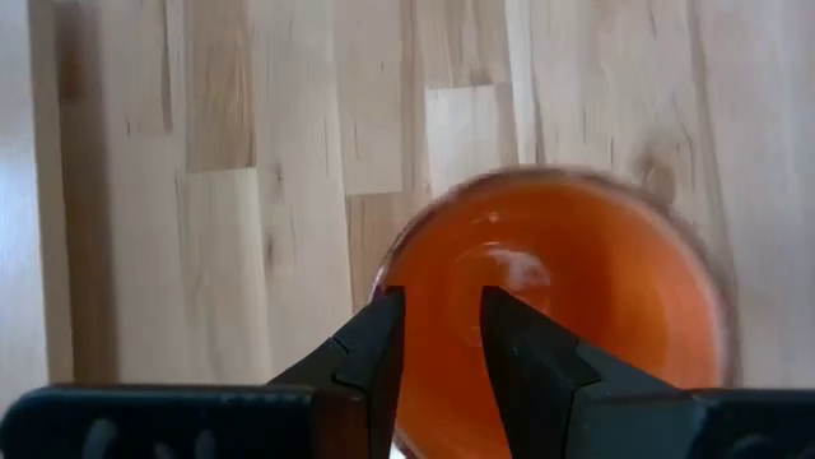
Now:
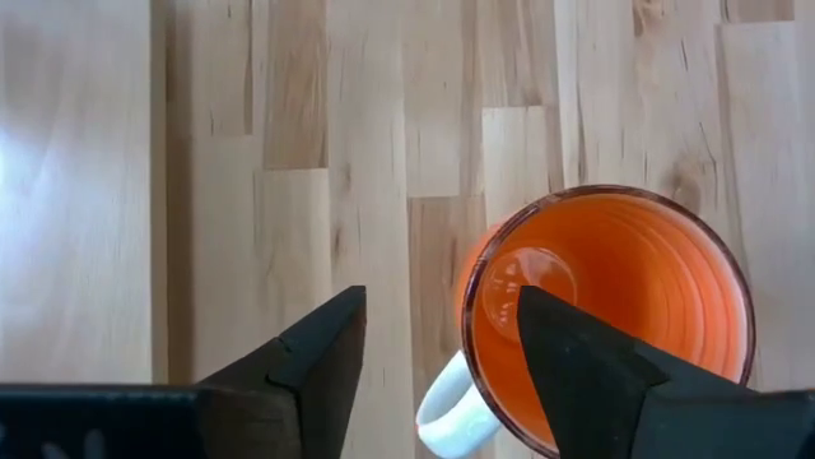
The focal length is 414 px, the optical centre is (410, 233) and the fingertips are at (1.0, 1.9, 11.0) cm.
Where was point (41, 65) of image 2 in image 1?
out of view
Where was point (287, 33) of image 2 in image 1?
[204, 20]
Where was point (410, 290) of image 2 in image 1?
[352, 297]
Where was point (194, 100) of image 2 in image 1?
[106, 98]
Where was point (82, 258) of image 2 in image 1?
out of view
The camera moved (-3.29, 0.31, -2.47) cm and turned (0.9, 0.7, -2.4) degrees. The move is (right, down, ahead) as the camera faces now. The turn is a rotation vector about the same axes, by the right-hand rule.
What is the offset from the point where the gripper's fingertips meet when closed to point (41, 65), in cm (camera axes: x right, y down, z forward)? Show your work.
Same point in image 1: out of view, so can't triangulate
Depth ≈ 19.6 cm
Right of the camera ≈ -17.7 cm
Down from the camera ≈ -8.0 cm
Offset = (right, down, depth) - fingertips = (-17.7, -8.0, 19.6) - (1.0, 1.9, 11.0) = (-18.7, -9.9, 8.6) cm
Is that point where the fingertips would close? no
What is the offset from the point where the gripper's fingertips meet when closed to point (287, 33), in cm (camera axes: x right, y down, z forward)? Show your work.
Same point in image 1: (204, 20)
Lens distortion: small
Without the rotation = (204, 20) rotated by (-0.9, -0.7, 2.4) degrees = (208, 18)
Disparity in x = 208 - 287 = -79 px
Pixels from centre = 208 - 410 = -202 px
Depth = (focal length * move right - pixels from centre * move ahead) / disparity = (414 * (-3.29) - (-202) * (-2.47)) / (-79) = (-1362.06 - 498.94) / (-79) = -1861 / (-79) = 23.6 cm
Right of the camera = (x - centre x) * depth / focal length = (287 - 410) * 23.6 / 414 = -7.0 cm
Down from the camera = (y - centre y) * depth / focal length = (33 - 233) * 23.6 / 414 = -11.4 cm
Offset = (right, down, depth) - fingertips = (-7.0, -11.4, 23.6) - (1.0, 1.9, 11.0) = (-8.0, -13.3, 12.6) cm
Is that point where the fingertips would close? no
